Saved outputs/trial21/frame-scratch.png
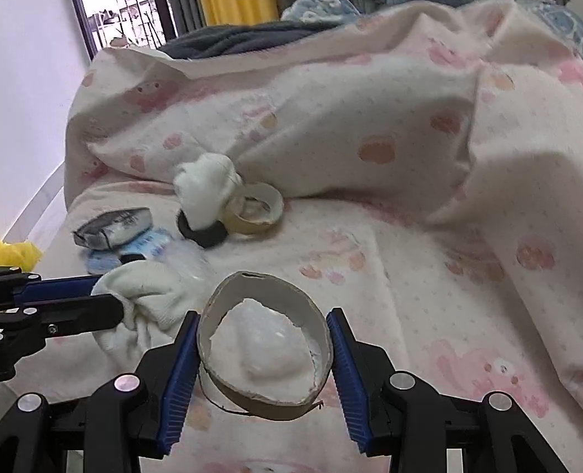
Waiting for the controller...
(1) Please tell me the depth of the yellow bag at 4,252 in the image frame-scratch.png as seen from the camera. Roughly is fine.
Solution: 860 millimeters
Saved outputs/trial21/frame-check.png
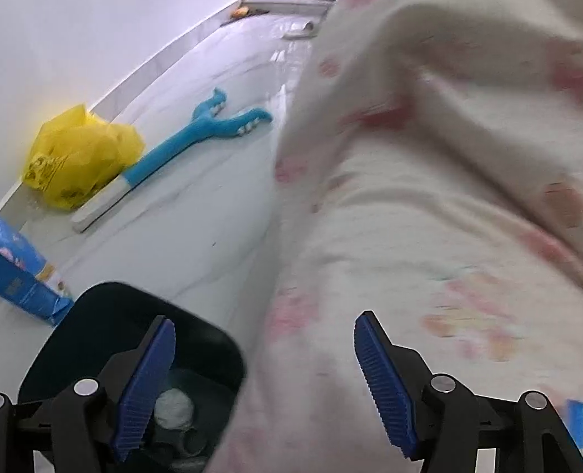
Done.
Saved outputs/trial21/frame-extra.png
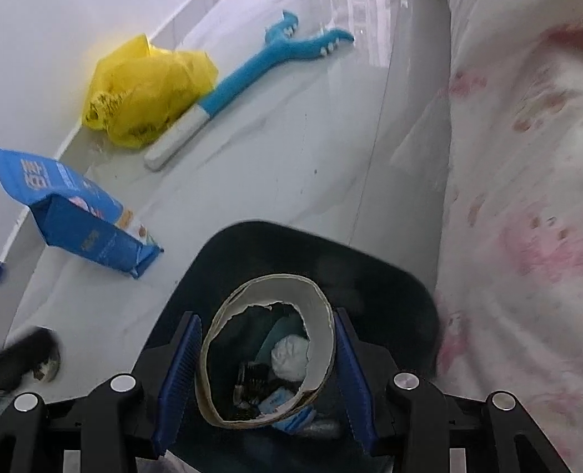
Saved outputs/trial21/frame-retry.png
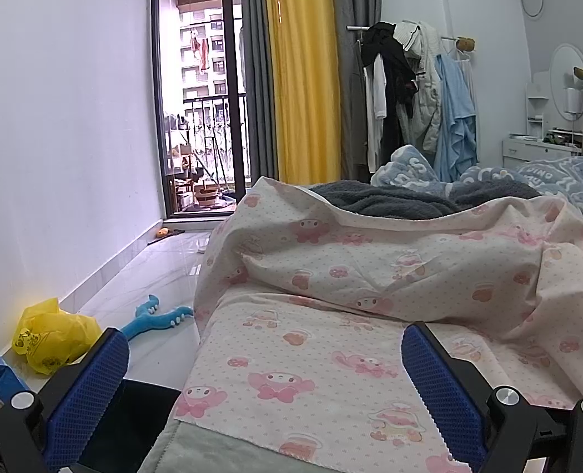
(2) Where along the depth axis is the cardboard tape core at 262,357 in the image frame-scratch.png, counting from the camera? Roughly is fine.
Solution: 183 millimeters
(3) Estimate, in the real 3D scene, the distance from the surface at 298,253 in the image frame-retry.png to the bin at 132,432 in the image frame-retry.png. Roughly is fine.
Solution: 531 millimeters
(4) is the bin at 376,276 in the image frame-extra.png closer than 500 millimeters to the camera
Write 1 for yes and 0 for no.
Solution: 1
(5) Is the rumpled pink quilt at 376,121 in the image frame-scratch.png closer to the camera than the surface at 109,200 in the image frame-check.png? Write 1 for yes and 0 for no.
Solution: 1
